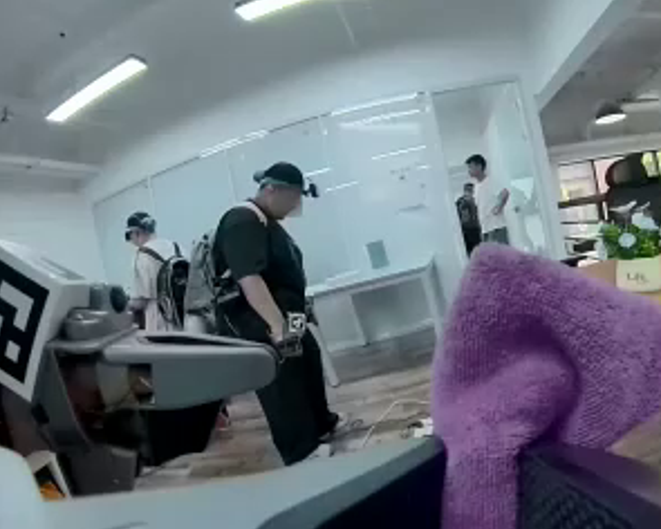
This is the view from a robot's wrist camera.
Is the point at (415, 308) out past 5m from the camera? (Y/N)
N

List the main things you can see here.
A purple cloth, grey gripper hardware, a black-and-white marker, several people, backpacks, a white table, glass panels, ceiling lights and a potted plant.

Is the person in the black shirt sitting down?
No, they're standing.

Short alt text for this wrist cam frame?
Purple cloth in gripper, office behind

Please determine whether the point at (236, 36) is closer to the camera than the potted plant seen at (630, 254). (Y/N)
N

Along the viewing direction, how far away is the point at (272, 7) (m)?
~2.43m

